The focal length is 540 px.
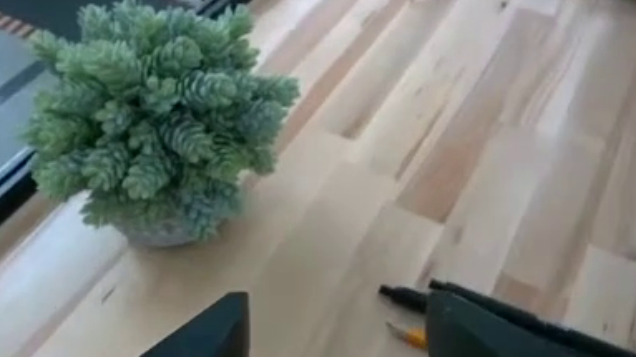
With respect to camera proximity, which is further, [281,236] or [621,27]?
[621,27]

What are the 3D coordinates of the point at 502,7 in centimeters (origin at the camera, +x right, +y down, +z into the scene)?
(17.9, -16.5, 54.6)

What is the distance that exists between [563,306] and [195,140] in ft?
0.779

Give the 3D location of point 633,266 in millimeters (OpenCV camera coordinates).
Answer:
(200, 56, 343)

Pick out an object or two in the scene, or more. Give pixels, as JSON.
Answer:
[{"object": "dark pen", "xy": [575, 339]}]

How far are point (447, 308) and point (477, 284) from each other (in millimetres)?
254

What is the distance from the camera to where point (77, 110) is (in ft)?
0.896

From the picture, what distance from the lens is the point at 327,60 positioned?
49.3 cm

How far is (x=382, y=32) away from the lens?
52.0 cm

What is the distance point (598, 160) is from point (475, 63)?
137 millimetres

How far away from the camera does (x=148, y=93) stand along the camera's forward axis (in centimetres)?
26.9

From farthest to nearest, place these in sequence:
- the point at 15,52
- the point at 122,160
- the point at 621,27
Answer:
the point at 15,52, the point at 621,27, the point at 122,160

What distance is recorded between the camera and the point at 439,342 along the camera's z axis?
0.097m

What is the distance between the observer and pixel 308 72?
0.483m

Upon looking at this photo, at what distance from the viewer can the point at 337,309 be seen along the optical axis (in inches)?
12.74

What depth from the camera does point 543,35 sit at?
1.682ft

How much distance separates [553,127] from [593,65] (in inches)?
3.75

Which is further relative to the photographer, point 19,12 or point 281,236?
point 19,12
